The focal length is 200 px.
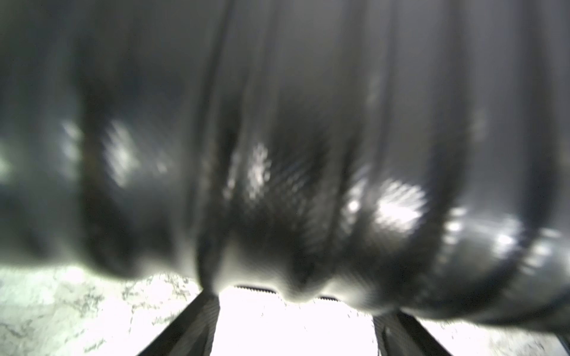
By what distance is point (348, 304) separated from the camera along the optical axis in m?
0.063

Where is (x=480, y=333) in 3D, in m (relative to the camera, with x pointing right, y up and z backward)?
(0.258, -0.194, -0.268)

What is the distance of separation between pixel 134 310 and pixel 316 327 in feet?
0.608

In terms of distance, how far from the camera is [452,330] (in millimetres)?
260

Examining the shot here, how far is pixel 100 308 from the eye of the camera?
18.5cm

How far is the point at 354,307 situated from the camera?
0.062 m

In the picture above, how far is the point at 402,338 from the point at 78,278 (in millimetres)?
267

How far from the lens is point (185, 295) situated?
20.1cm

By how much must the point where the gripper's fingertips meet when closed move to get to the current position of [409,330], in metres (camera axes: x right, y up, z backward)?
(0.038, 0.006, 0.032)

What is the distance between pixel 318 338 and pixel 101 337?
0.690 ft

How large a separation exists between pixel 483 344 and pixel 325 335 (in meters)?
0.227

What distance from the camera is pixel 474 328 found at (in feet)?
0.880

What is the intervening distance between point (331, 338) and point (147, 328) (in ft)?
0.621

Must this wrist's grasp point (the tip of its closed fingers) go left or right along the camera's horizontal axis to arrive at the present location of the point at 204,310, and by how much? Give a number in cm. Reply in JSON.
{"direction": "left", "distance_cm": 3.4}

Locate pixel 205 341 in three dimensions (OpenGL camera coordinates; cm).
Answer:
(-3.5, -6.1, -8.1)

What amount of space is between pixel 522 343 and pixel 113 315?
0.513m

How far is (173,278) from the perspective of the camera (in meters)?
0.203

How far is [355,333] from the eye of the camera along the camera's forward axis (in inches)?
9.12

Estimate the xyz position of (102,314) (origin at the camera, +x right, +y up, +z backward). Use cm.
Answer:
(-17.4, -11.6, -18.4)

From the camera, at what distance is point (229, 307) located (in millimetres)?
207
